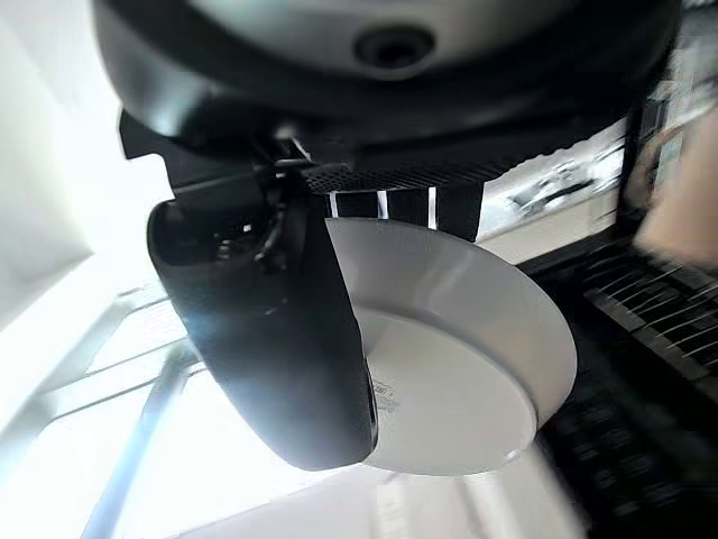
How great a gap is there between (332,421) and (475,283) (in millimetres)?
65

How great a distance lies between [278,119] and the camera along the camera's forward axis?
0.050 meters

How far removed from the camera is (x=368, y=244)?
0.375ft

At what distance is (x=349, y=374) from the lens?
3.37 inches

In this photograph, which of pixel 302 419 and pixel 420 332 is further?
pixel 420 332

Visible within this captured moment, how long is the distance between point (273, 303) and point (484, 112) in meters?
0.046

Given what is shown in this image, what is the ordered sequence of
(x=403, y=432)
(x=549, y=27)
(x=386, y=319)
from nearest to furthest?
(x=549, y=27), (x=386, y=319), (x=403, y=432)

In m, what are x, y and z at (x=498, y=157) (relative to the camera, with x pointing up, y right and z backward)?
(0.023, 0.026, -0.062)

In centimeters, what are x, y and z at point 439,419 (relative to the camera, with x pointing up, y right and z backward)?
(-5.8, 3.5, -14.5)

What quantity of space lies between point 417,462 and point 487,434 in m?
0.045

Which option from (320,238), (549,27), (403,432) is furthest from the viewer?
(403,432)

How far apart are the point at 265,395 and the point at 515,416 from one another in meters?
0.105

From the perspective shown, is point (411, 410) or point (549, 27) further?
point (411, 410)

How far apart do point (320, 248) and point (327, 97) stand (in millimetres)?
29

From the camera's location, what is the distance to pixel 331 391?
8.0 cm

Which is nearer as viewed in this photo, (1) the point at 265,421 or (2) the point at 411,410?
(1) the point at 265,421

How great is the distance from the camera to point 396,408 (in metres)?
0.142

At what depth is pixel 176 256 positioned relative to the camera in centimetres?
5.7

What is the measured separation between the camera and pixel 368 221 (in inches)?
4.54

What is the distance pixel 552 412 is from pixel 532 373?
26mm

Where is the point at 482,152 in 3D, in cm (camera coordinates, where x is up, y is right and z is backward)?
(2.2, 2.2, -5.9)

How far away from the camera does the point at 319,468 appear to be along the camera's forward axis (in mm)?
92

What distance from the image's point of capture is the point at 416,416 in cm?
14.5
